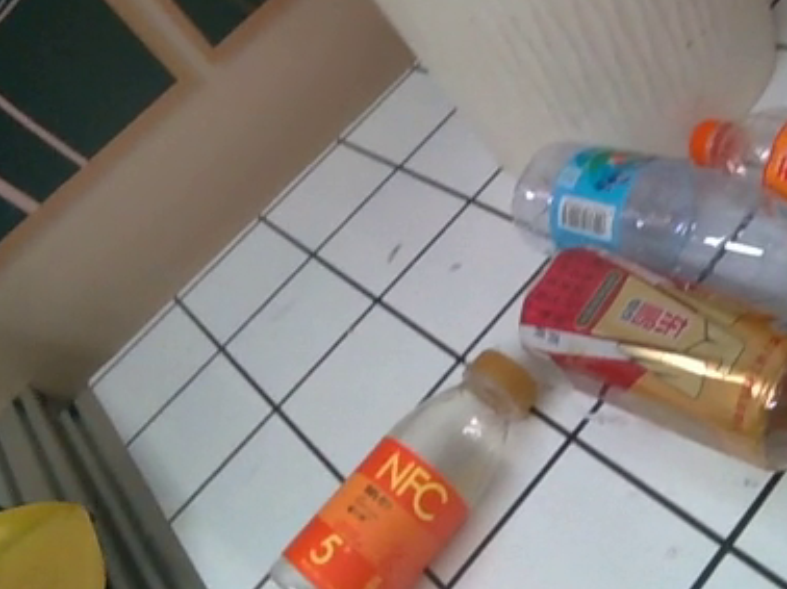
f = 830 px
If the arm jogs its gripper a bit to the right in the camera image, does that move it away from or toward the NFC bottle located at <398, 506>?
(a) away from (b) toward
(a)
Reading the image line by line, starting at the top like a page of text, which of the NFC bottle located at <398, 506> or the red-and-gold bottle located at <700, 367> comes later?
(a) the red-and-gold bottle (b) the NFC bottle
(b)
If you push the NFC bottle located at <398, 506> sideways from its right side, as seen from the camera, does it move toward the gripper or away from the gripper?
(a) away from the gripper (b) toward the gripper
(a)
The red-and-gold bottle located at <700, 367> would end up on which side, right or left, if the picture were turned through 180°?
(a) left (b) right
(a)
